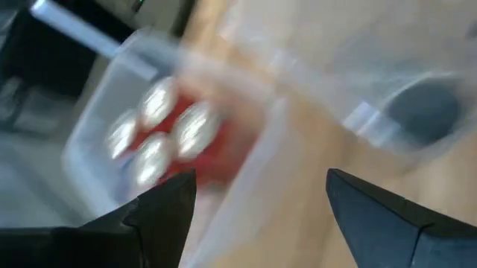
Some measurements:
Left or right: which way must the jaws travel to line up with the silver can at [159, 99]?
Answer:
Left.
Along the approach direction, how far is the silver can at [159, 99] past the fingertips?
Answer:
19.7 cm.
